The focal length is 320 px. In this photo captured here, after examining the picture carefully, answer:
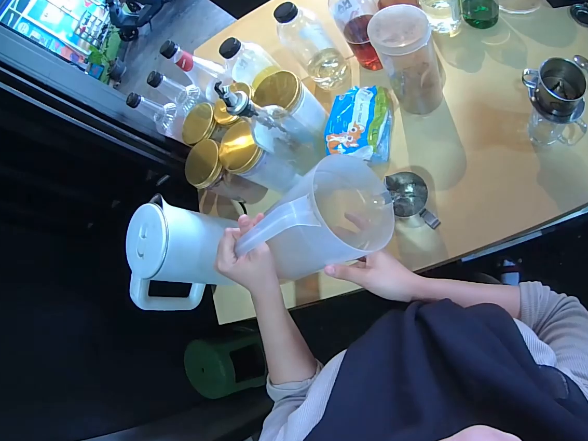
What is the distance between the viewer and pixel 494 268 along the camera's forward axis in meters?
1.216

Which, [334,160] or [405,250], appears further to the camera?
[405,250]

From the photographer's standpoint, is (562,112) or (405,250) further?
(405,250)

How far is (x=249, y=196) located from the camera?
0.693 m

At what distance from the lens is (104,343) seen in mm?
1334

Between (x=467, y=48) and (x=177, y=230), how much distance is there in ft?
2.123

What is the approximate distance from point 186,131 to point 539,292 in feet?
2.200

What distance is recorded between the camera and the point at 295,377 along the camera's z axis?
1.452 ft

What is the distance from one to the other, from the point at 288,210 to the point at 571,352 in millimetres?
340

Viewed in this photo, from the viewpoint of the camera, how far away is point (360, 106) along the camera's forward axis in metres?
0.531

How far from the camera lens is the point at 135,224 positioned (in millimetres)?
526

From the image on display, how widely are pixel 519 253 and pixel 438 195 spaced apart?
99.8cm

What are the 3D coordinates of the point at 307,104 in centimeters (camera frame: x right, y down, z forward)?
(1.8, -19.6, 51.9)

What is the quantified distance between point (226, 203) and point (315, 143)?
27.8 cm

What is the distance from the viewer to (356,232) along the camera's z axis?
447mm

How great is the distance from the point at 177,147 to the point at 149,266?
325 mm

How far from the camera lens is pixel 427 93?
0.485m

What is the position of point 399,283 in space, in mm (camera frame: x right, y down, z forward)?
(131, 81, 380)

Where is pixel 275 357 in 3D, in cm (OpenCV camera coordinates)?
(-3.5, 20.4, 44.8)

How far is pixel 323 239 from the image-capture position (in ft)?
1.169
